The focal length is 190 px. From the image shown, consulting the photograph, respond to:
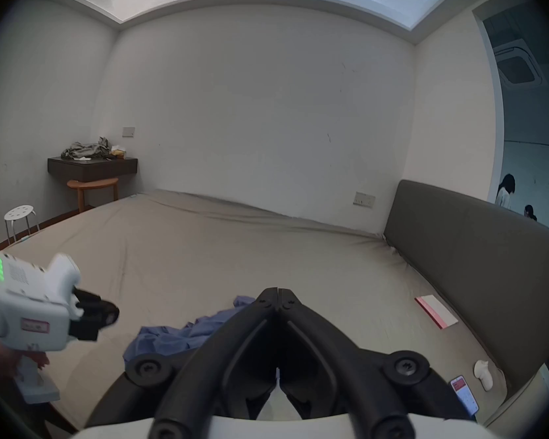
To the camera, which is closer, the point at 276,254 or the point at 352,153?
the point at 276,254

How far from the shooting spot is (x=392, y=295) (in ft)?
2.135

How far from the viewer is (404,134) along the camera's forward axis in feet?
3.860

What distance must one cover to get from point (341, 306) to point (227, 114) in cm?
140.5

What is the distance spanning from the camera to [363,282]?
722 mm

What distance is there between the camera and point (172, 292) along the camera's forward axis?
0.478 m

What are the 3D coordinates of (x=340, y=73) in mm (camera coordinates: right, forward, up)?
(499, 1079, 1100)

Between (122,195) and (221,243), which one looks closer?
(221,243)

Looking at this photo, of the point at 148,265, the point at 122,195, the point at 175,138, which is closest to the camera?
the point at 148,265

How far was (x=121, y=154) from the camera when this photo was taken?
3.970 feet

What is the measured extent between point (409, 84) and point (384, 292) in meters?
1.637

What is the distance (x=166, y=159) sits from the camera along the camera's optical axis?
4.518 ft

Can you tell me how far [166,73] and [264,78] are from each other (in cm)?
91.2

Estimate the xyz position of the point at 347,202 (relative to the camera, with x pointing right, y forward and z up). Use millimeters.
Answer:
(569, 1386, 128)

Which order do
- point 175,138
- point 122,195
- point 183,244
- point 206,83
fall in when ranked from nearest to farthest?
point 183,244, point 206,83, point 175,138, point 122,195

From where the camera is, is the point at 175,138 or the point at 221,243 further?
the point at 175,138

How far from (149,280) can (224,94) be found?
4.409ft

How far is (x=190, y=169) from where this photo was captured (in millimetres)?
1390

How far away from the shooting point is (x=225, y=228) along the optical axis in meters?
0.993

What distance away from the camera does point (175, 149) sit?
4.418ft

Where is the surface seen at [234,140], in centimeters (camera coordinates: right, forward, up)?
(-30.4, 130.0, 59.1)

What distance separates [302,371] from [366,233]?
1.507m

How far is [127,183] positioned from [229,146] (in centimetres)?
114.5
